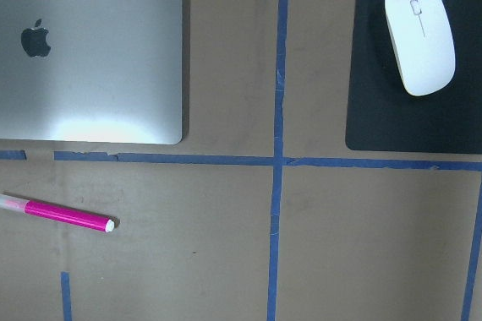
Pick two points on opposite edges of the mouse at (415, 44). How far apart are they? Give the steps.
True size ~ 6.1 cm
Endpoints: (393, 50), (452, 36)
Size in pixels = sqrt((452 - 393)**2 + (50 - 36)**2) = 61 px
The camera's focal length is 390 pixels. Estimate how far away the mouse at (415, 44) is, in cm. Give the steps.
Distance = focal length * true size / size in pixels = 390 * 6.1 / 61 = 39.0 cm
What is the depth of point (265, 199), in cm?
44.9
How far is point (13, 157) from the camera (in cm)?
43.8
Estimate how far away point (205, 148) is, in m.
0.437
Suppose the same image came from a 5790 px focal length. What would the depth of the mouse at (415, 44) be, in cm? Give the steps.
Distance = focal length * true size / size in pixels = 5790 * 6.1 / 61 = 579.0 cm
